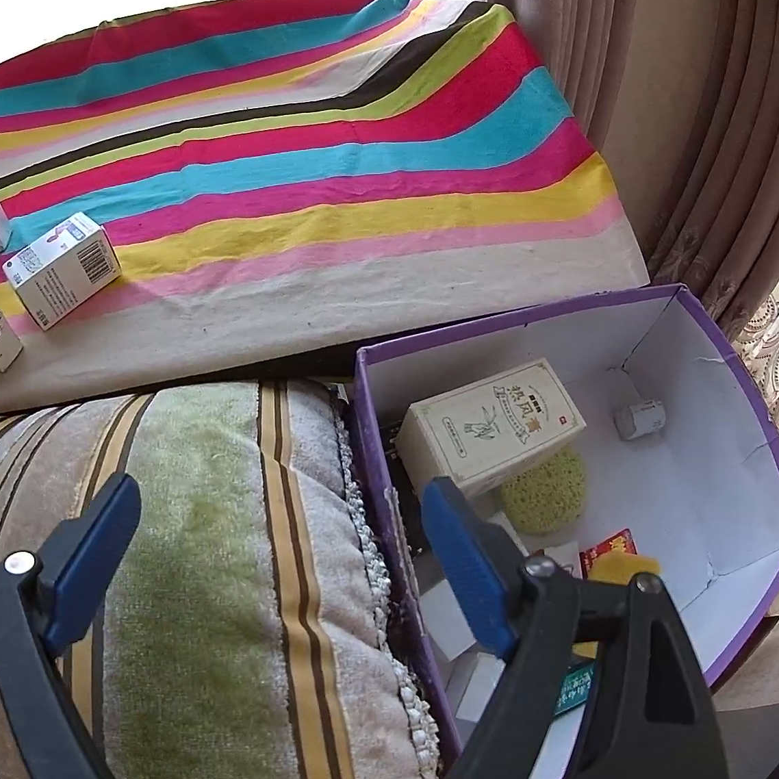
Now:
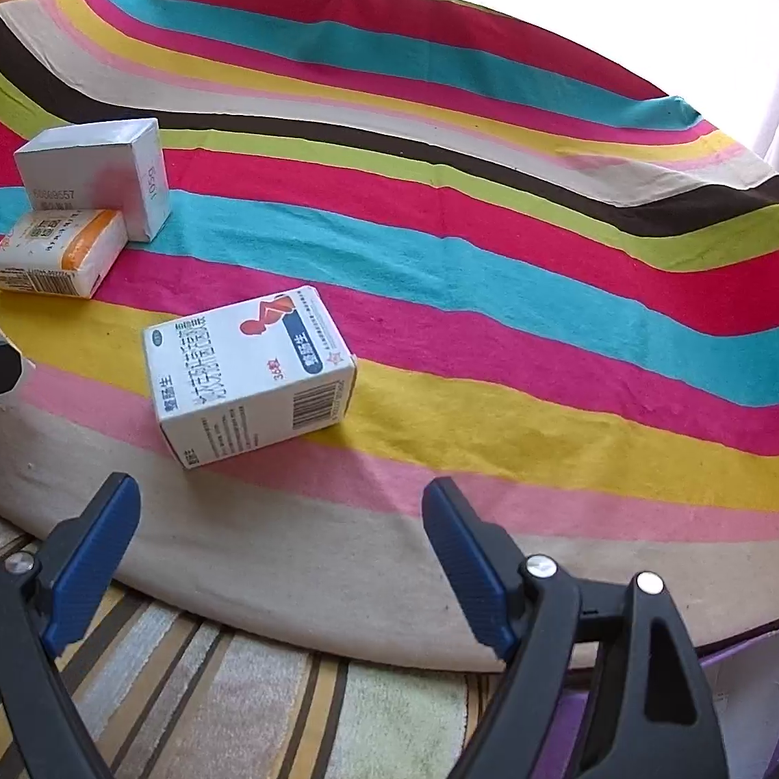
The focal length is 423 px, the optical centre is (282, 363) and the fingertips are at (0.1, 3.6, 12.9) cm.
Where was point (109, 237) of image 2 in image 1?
out of view
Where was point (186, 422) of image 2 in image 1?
[28, 287]
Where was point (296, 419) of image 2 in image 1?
[89, 274]
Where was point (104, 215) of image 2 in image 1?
out of view
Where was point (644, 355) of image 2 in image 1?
[353, 169]
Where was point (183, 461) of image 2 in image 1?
[41, 325]
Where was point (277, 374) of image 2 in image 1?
[64, 248]
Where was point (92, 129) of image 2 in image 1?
out of view
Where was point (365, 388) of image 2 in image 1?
[131, 255]
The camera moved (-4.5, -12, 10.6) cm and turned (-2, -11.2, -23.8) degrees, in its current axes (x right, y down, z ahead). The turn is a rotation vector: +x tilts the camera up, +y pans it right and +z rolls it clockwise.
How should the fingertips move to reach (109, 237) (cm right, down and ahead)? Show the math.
In image 1: out of view, so can't triangulate
Depth ≈ 20.8 cm
Right of the camera ≈ -9.4 cm
Down from the camera ≈ -6.8 cm
Offset = (right, down, depth) - fingertips = (-9.4, -6.8, 20.8) - (0.1, 3.6, 12.9) = (-9.5, -10.4, 7.9) cm
Between the fingers? no
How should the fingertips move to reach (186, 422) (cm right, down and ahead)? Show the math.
In image 1: (28, 287)
Lens distortion: too large to triangulate
Depth ≈ 12.9 cm
Right of the camera = (x - centre x) * depth / focal length = (186 - 282) * 12.9 / 423 = -2.9 cm
Down from the camera = (y - centre y) * depth / focal length = (422 - 363) * 12.9 / 423 = 1.8 cm
Offset = (right, down, depth) - fingertips = (-2.9, 1.8, 12.9) - (0.1, 3.6, 12.9) = (-3.0, -1.8, 0.0) cm
Between the fingers? maybe
